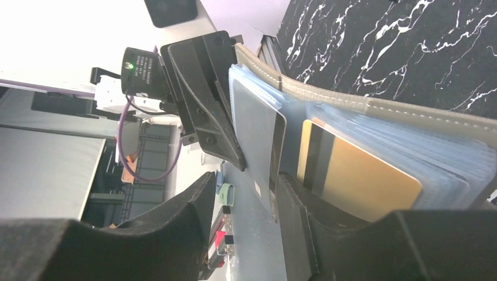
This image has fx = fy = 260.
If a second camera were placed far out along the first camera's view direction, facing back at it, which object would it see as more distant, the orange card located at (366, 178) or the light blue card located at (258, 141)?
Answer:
the orange card
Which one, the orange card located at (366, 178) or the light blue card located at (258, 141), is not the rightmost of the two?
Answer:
the light blue card
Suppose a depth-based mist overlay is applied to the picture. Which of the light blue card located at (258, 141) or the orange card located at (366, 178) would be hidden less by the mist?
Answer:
the orange card
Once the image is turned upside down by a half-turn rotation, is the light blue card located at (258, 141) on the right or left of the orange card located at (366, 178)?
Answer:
right
